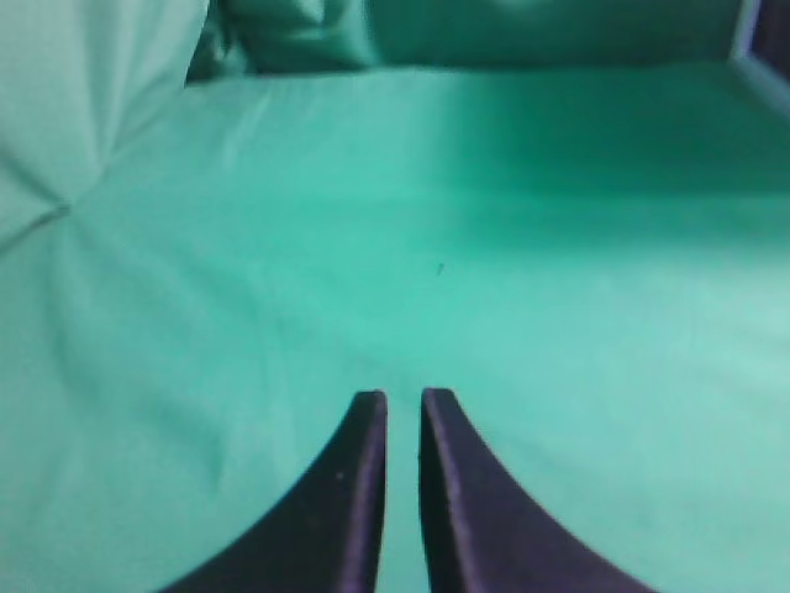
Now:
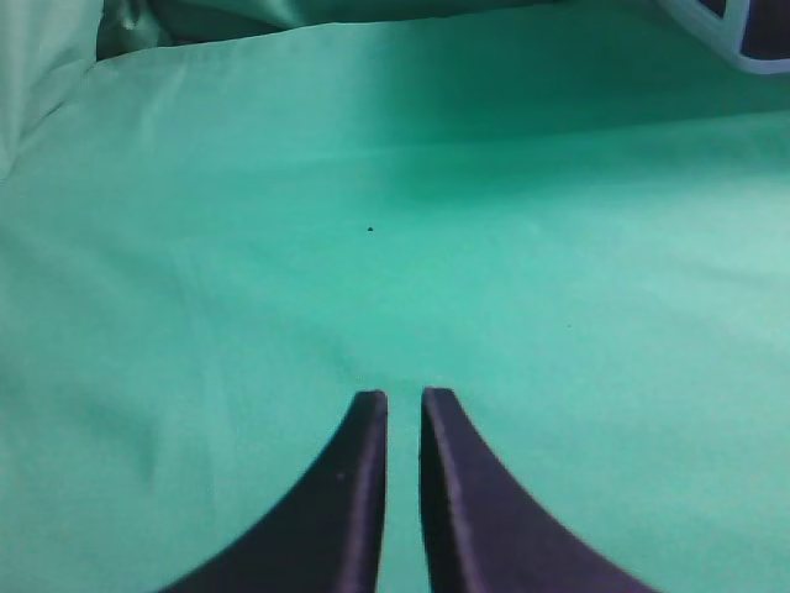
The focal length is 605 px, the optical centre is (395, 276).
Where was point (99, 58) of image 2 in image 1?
[188, 85]
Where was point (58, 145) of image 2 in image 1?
[147, 160]
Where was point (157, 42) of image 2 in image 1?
[244, 73]
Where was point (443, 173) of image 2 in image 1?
[512, 220]
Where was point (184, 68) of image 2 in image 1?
[267, 99]
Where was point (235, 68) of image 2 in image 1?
[315, 103]
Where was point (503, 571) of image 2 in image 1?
on the gripper
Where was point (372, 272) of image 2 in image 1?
[438, 308]
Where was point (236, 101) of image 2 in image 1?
[314, 134]
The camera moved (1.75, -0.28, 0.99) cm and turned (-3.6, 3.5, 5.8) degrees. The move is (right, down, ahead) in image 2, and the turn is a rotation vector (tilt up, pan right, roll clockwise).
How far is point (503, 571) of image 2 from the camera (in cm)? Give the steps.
Same point in image 1: it moves with the camera, so can't triangulate
Depth by eye ≈ 6.3 cm
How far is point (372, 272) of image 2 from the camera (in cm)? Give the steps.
Same point in image 1: (438, 308)
Lens distortion: small
With the camera's turn undone = (438, 308) rotated by (3.6, -3.5, -5.8) degrees = (402, 267)
Parallax in x = 402 - 372 = 30 px
Pixels from centre = 402 - 395 = 7 px
Depth = (focal length · move right - pixels from centre · move ahead) / parallax = (605 · 1.75 - 7 · 0.99) / 30 = (1058.75 - 6.93) / 30 = 1051.82 / 30 = 35.1 cm
